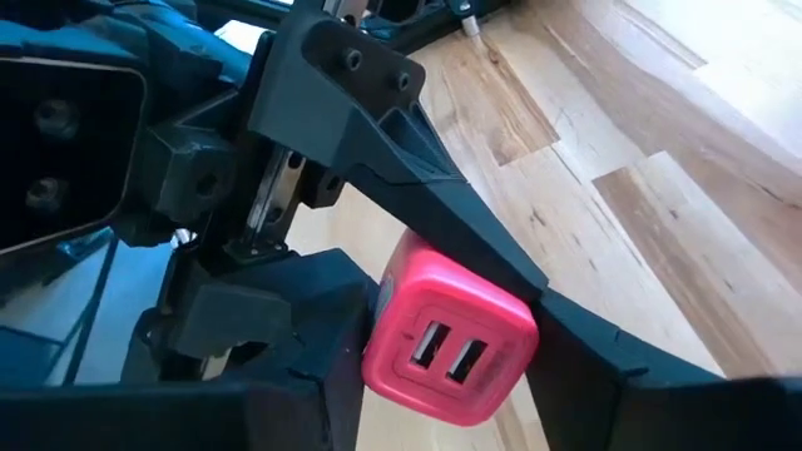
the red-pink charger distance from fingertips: 28 mm
